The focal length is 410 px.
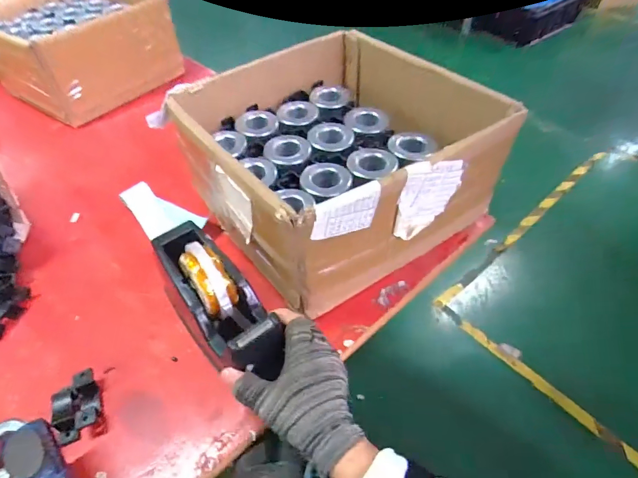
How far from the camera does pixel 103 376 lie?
43.7 centimetres

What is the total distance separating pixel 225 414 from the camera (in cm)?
41.3

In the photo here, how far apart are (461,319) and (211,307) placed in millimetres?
1173

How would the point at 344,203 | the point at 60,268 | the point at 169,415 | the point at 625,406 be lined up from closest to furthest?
1. the point at 344,203
2. the point at 169,415
3. the point at 60,268
4. the point at 625,406

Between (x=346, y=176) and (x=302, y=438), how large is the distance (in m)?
0.290

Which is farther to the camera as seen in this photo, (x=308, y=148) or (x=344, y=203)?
(x=308, y=148)

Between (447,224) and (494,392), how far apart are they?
106.3 centimetres

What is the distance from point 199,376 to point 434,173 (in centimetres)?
33.1

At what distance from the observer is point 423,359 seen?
1475 mm

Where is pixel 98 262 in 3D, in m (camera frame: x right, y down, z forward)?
(-0.319, 0.034, 0.559)

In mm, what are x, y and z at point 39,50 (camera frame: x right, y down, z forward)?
(-514, -347, 700)

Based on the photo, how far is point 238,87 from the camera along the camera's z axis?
59.8cm

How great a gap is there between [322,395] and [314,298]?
0.407 feet

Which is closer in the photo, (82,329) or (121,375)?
(121,375)

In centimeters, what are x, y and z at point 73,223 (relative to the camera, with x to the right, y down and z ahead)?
(-39.3, -2.4, 61.5)

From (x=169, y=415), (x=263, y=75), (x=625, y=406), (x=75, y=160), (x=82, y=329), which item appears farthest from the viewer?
(x=625, y=406)

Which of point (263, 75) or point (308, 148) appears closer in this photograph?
point (308, 148)

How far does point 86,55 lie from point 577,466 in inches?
65.66

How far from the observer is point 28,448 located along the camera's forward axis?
1.052ft

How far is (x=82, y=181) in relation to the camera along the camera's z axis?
692 mm

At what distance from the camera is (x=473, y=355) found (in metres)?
1.392

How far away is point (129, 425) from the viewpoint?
1.330 feet

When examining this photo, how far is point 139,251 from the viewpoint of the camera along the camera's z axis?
1.881 ft
